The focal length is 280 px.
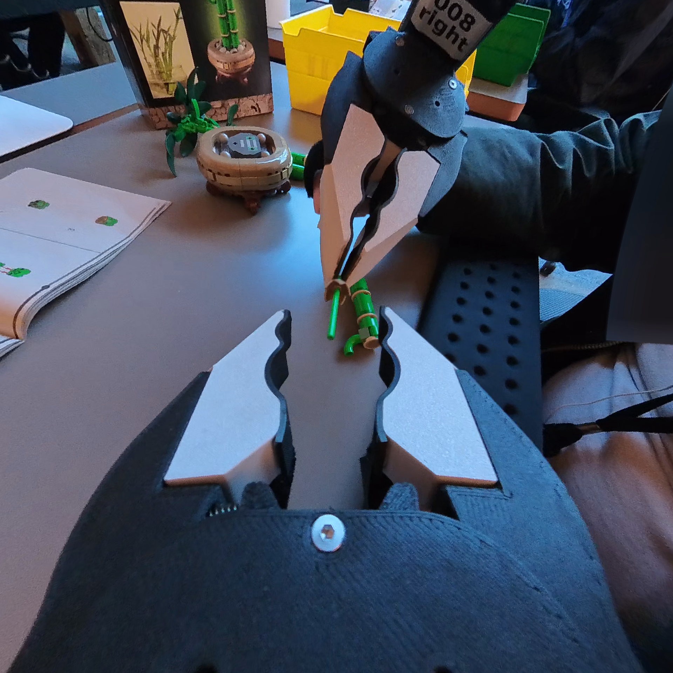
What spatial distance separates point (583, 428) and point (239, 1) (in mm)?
617

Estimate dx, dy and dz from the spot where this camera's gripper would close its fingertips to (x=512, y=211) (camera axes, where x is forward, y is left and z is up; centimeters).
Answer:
(11.7, -16.9, 10.6)

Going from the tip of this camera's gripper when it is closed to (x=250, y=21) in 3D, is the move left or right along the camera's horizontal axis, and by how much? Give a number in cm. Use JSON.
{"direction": "left", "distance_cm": 11.6}

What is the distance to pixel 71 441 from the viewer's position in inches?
6.87

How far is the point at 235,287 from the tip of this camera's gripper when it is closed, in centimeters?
14.3

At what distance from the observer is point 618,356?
0.872 feet

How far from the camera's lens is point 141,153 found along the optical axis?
1.205 feet

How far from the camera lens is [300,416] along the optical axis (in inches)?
7.82

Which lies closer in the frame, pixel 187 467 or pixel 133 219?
pixel 187 467

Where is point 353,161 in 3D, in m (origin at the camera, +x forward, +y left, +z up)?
(0.156, -0.010, 0.097)

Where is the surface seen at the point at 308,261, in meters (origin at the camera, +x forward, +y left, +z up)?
(0.288, 0.028, 0.077)

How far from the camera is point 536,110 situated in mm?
796

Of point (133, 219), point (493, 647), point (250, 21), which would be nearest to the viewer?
point (493, 647)

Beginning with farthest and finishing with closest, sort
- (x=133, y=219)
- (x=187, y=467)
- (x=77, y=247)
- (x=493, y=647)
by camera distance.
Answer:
(x=133, y=219)
(x=77, y=247)
(x=187, y=467)
(x=493, y=647)

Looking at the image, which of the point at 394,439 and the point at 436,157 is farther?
the point at 436,157

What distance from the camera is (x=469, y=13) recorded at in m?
0.148

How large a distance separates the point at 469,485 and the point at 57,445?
0.757ft

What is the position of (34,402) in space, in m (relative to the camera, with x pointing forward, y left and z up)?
(0.185, 0.197, -0.043)

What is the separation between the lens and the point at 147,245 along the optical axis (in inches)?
10.86

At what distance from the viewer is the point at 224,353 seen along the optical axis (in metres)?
0.220

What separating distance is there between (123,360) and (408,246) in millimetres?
288

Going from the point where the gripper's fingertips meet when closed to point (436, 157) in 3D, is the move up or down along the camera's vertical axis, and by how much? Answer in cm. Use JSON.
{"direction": "up", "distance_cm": 9.7}

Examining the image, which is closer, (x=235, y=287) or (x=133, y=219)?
(x=235, y=287)

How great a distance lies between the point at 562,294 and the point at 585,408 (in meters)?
0.268

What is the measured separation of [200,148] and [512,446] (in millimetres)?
356

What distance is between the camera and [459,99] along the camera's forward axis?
0.180 m

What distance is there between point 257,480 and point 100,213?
0.356 m
